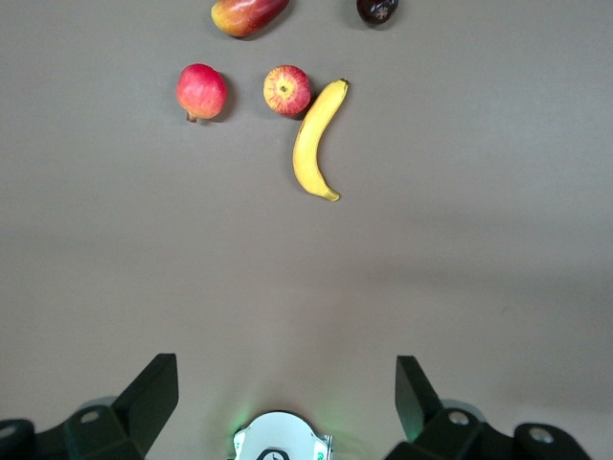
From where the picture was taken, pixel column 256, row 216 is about 0.657 meters away.
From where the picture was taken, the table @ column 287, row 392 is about 0.730 meters away.
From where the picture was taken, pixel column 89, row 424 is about 0.101 meters away.
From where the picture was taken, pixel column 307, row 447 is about 0.711 meters away.
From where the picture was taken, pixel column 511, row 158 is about 0.605 meters away.
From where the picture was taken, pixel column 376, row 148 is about 0.617 meters away.
